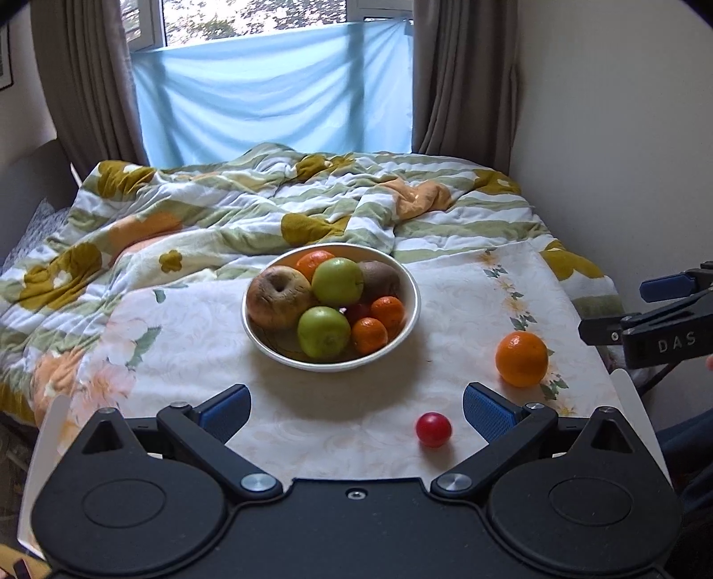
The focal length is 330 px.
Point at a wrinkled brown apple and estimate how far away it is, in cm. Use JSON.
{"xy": [279, 297], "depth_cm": 31.6}
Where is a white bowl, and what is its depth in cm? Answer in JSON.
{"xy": [412, 321], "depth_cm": 32.6}
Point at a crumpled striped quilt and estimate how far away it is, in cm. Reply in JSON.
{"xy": [250, 201], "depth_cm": 88.5}
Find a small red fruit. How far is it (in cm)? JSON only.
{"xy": [433, 429], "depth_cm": 25.9}
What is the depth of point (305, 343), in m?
0.305
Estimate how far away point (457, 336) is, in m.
0.355
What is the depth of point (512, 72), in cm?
95.1
